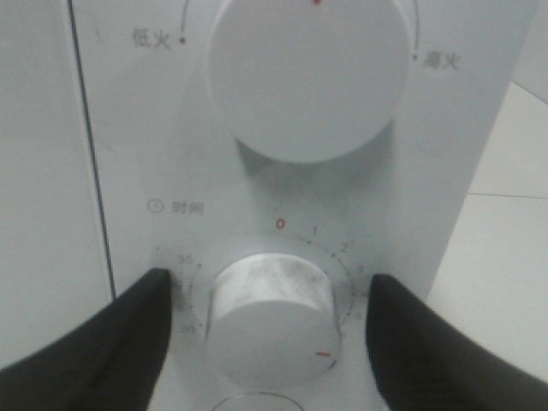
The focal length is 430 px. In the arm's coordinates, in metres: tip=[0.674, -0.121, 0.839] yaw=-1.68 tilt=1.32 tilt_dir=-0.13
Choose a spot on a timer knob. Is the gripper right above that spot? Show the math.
Timer knob: pixel (274, 321)
Going straight down, the gripper lands at: (274, 300)
Gap right in the picture ≈ -0.001 m
Gap up in the picture ≈ -0.011 m
Picture right, in the arm's axes = (cos(yaw), sin(yaw)) = (cos(-1.68), sin(-1.68)) = (-0.109, -0.994)
Picture up, in the arm's axes = (-sin(yaw), cos(yaw)) = (0.994, -0.109)
Move = gap right * picture right + gap up * picture up = -0.001 * (-0.109, -0.994) + (-0.011) * (0.994, -0.109) = (-0.011, 0.002) m
Target = tip + move = (0.674, -0.121) + (-0.011, 0.002) = (0.663, -0.119) m
Length of the move = sqrt((-0.011)^2 + 0.002^2) = 0.011 m
Lined up (within 0.02 m)? 0.011 < 0.02, so yes
